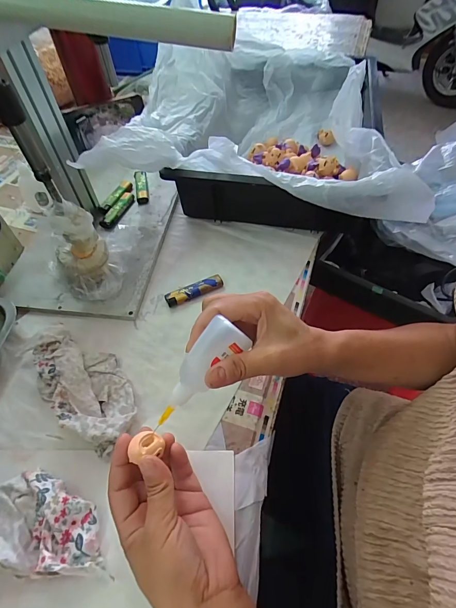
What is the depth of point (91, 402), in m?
0.350
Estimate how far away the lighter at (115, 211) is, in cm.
54.0
